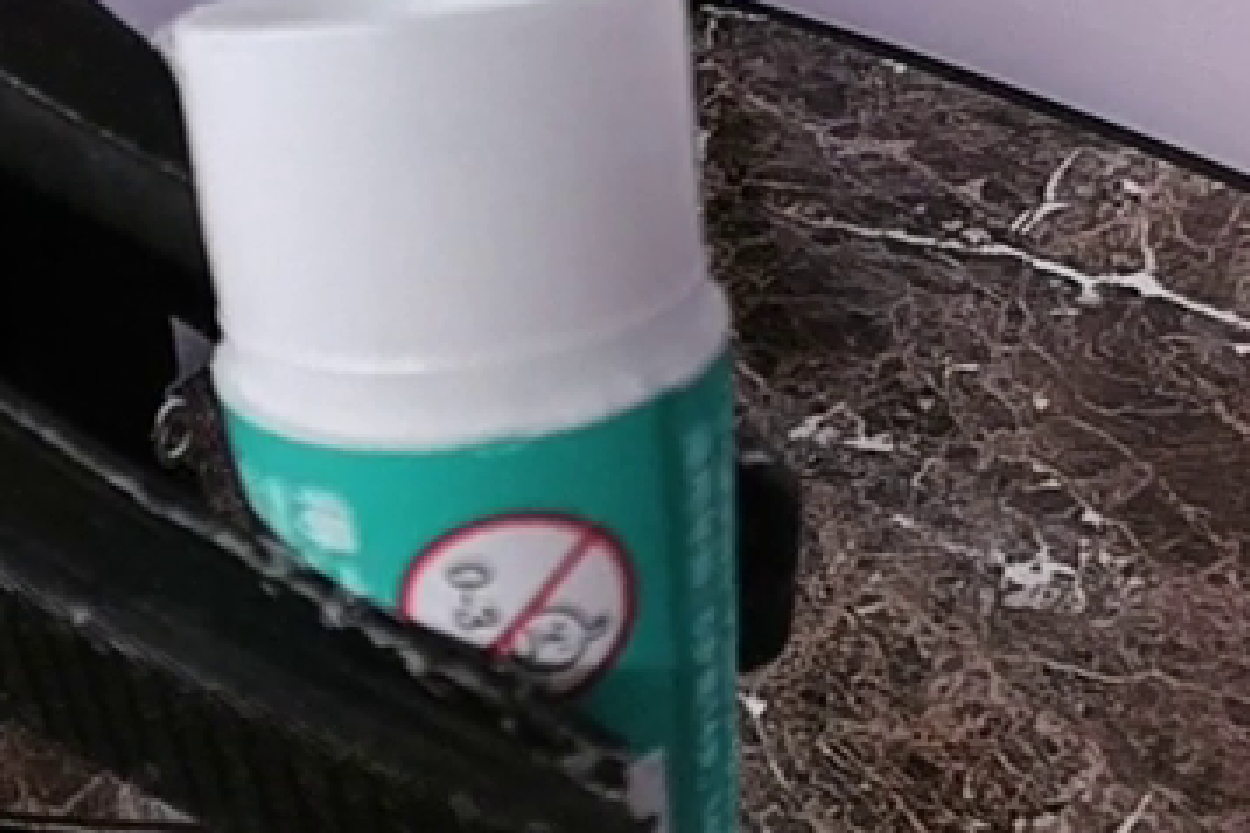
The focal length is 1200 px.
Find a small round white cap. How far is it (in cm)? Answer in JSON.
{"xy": [446, 152], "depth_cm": 4.4}
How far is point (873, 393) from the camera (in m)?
0.490
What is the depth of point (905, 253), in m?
0.548
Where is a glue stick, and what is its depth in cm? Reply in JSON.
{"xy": [470, 372], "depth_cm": 4.6}
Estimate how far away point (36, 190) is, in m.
0.086
